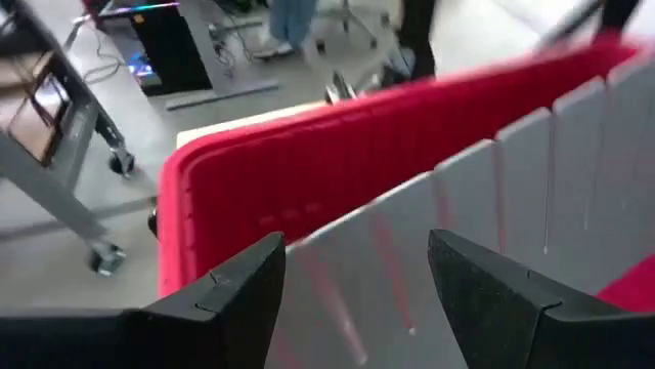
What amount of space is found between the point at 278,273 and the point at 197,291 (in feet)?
0.108

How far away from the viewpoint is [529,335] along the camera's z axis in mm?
61

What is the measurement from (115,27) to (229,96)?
0.688 m

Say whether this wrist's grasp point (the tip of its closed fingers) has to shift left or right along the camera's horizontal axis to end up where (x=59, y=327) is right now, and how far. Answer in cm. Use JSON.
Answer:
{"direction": "left", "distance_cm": 3.8}

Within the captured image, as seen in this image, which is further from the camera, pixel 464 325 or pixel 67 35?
pixel 67 35

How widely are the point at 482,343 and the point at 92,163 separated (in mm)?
2128

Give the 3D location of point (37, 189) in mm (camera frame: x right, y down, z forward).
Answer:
(-919, 6, 1029)

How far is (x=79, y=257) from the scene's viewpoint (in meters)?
1.388

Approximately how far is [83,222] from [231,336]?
1415 millimetres

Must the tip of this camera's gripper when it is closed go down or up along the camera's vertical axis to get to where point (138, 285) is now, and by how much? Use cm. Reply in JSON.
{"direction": "down", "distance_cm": 36.5}

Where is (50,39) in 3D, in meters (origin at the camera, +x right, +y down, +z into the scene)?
(-1.035, -0.548, 1.216)

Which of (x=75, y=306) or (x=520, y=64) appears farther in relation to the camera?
(x=75, y=306)

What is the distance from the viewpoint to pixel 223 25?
2.508 metres

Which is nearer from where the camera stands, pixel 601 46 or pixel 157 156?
pixel 601 46

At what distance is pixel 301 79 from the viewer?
2.112 m

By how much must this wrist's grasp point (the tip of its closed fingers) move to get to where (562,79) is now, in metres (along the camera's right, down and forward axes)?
(0.270, -0.149, 0.285)

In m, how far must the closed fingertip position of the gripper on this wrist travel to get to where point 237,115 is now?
1.953

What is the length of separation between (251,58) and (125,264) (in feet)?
5.207

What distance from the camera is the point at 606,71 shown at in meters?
0.375

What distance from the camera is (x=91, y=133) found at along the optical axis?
137.9cm

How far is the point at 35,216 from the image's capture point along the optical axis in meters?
1.544

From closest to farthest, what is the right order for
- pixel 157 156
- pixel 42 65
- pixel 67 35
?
pixel 42 65
pixel 157 156
pixel 67 35

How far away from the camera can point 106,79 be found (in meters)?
2.276

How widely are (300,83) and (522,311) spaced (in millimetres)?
2147

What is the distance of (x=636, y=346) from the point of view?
43 millimetres

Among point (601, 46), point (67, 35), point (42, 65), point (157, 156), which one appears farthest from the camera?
point (67, 35)

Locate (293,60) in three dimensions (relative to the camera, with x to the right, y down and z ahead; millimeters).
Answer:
(-249, -864, 2264)
